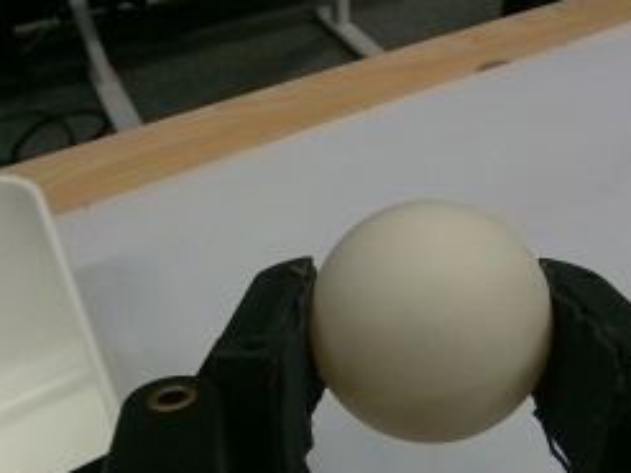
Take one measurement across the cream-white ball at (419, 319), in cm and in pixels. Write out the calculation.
Actual size ≈ 3.8 cm
Endpoints: (311, 310), (550, 332)
Size in pixels = √((550 - 311)² + (332 - 310)²) = 240 px
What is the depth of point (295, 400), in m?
0.082
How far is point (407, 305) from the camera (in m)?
0.077
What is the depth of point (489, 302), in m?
0.078
